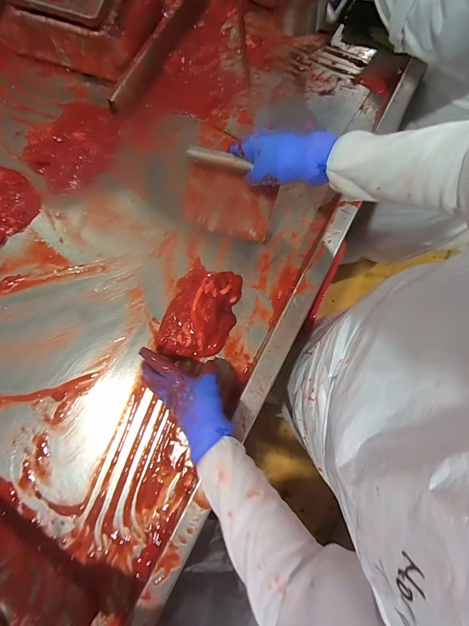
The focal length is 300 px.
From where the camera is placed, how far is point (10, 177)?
1.993 ft

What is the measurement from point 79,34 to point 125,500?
2.827 ft

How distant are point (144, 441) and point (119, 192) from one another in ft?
1.572

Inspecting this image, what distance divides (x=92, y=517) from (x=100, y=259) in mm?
449

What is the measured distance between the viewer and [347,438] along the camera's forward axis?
0.721 feet

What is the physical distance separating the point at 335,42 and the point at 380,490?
872 mm

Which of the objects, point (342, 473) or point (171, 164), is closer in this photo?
point (342, 473)

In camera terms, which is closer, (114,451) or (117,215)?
(114,451)

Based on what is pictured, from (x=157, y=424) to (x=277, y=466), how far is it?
0.904 metres

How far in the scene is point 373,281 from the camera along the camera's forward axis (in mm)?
1375

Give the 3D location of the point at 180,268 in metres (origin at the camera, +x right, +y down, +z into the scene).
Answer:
(-0.103, -0.085, 0.573)

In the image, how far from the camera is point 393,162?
346 mm

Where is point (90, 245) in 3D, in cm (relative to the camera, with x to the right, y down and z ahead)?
(-28.3, -13.4, 59.4)

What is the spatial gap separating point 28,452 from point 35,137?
2.037 ft

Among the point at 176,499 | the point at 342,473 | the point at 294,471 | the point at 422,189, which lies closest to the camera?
the point at 342,473

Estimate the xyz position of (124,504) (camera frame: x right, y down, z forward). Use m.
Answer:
(-0.180, 0.316, 0.497)

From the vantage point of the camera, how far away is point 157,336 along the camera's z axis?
1.787 feet

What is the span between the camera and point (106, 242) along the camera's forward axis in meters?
0.593

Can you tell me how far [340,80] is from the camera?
2.123ft

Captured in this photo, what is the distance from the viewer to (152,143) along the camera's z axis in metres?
0.634

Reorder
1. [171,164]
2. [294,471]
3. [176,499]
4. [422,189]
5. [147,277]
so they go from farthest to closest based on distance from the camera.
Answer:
[294,471] → [171,164] → [147,277] → [176,499] → [422,189]

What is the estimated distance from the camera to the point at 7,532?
47.2cm

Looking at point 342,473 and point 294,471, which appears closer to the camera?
point 342,473
